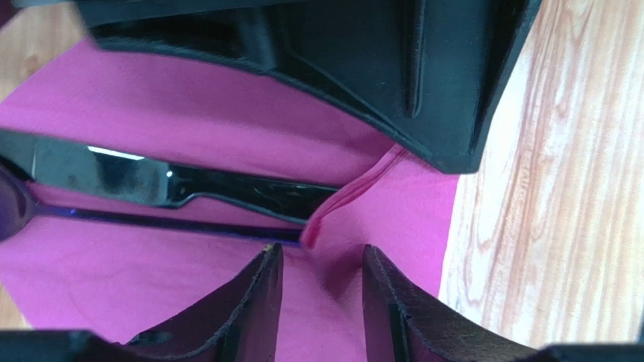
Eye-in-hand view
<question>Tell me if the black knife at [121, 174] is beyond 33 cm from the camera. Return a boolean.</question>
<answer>false</answer>
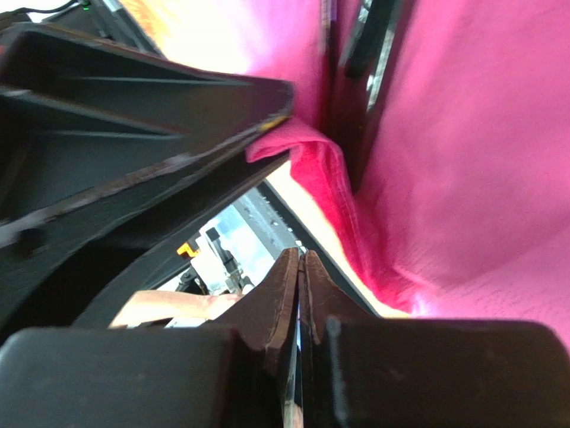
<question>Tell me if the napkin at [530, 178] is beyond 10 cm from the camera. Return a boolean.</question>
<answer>false</answer>
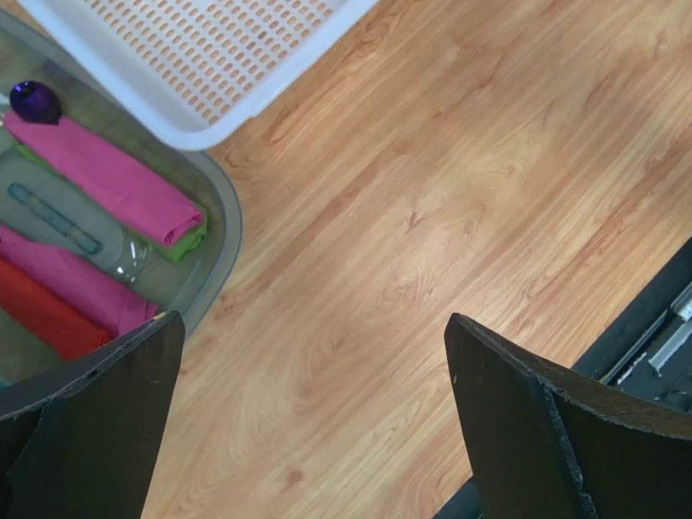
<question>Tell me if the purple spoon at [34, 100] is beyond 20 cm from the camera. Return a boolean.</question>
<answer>true</answer>
